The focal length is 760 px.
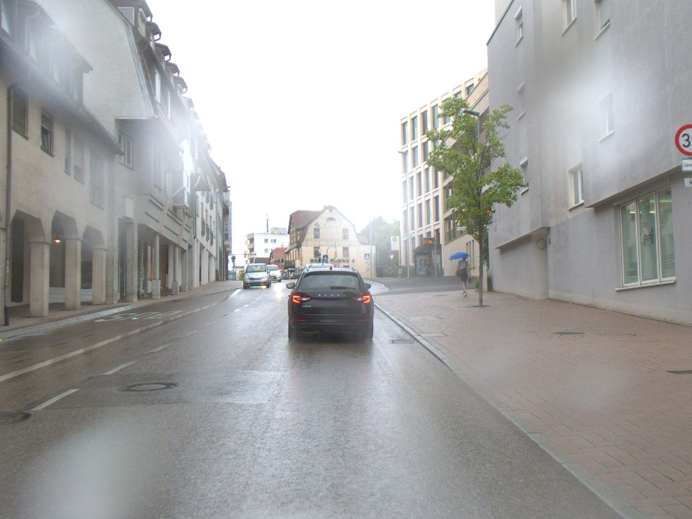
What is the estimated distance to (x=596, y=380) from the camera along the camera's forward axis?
1010 cm

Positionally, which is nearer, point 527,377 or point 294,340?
point 527,377

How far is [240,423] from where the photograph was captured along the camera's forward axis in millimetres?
7425

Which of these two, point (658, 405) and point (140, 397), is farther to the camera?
point (140, 397)

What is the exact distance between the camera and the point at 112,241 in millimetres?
31708

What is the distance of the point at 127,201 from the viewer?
108ft

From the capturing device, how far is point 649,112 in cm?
1786

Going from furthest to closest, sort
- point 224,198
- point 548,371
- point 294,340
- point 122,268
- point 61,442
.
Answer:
1. point 224,198
2. point 122,268
3. point 294,340
4. point 548,371
5. point 61,442

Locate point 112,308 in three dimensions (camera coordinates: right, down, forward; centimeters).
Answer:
(-897, 178, 2936)

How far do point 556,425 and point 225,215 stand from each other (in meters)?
73.7

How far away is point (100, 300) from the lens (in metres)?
31.0

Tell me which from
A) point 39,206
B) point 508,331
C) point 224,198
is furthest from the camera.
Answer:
point 224,198

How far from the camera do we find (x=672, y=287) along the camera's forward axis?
689 inches

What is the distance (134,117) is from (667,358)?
83.7 ft

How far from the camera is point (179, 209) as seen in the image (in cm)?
4098

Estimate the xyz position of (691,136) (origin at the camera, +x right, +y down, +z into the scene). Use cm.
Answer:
(628, -212, 1386)

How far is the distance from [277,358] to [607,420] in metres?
6.23

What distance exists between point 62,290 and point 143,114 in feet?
25.7

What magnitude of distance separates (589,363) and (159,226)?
28.8 m

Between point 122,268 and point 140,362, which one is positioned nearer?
point 140,362

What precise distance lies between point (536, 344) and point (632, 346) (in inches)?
64.4

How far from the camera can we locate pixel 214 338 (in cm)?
1644

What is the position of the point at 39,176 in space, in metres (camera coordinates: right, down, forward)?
(-9.44, -2.43, 23.59)
